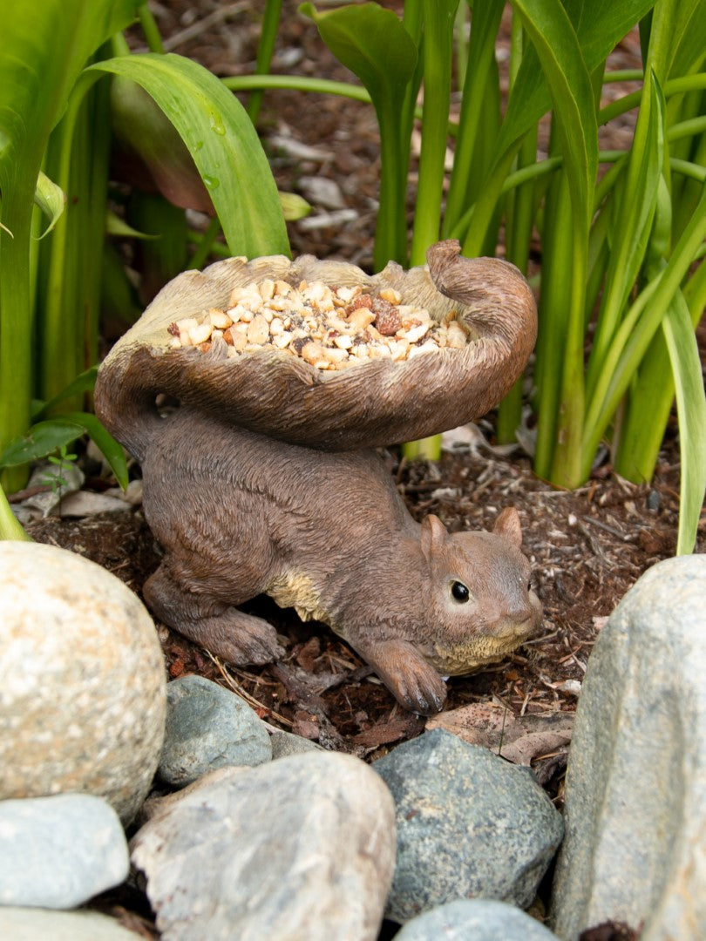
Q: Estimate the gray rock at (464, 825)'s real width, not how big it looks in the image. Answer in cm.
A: around 7.9 centimetres
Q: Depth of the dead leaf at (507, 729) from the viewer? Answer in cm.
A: around 70.6 centimetres
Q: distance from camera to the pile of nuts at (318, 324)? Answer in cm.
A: around 71.0 centimetres
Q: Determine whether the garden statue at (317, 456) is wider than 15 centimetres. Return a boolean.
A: true
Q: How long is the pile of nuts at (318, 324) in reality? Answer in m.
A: around 0.127 metres
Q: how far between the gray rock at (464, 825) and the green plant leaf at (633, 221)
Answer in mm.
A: around 307 millimetres
